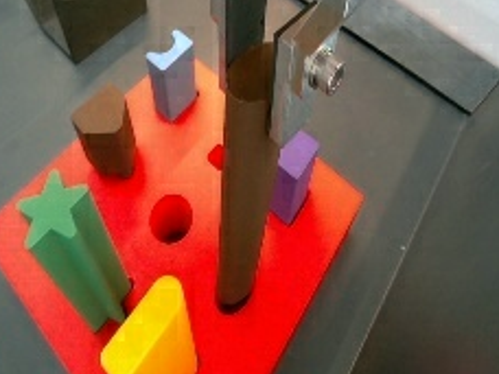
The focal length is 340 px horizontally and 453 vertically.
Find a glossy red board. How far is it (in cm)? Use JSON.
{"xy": [239, 351], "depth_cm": 24.2}
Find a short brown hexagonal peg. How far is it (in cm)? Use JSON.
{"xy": [101, 123], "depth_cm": 26.3}
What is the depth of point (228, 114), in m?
0.141
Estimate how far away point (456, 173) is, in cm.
34.5
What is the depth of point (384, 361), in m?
0.253
